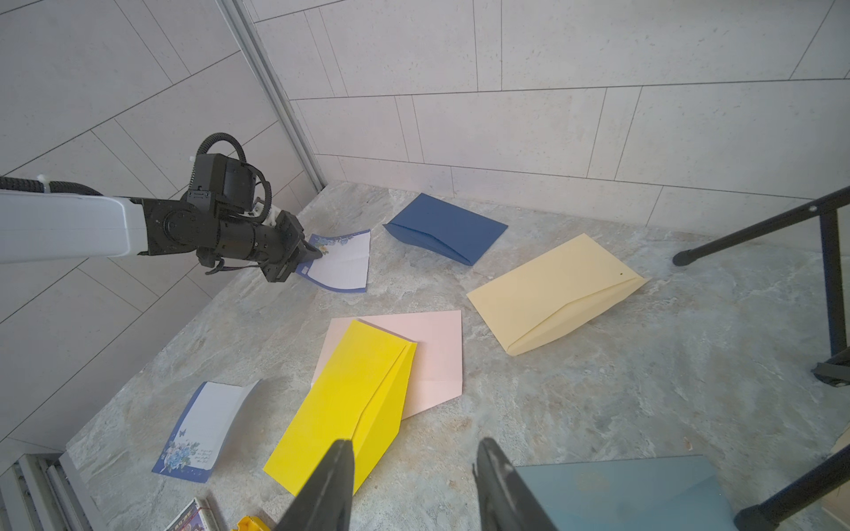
How wide is the yellow envelope at (562, 288), so I know how far to open the claw?
[a] 6.0 centimetres [b] 2.8 centimetres [c] 26.6 centimetres [d] 12.6 centimetres

d

